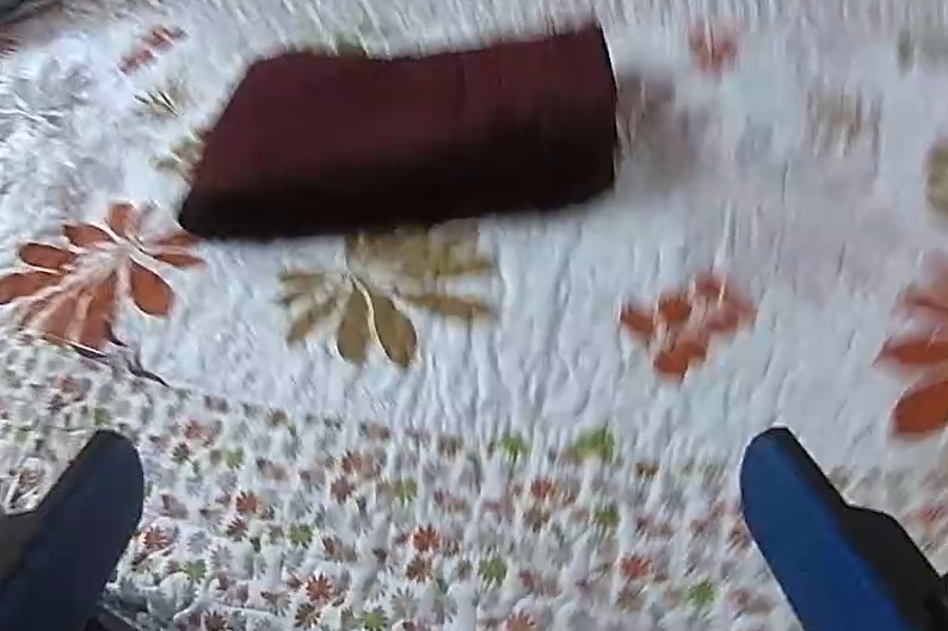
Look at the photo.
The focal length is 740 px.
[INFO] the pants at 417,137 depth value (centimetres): 49.7
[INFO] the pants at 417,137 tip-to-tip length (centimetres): 30.5
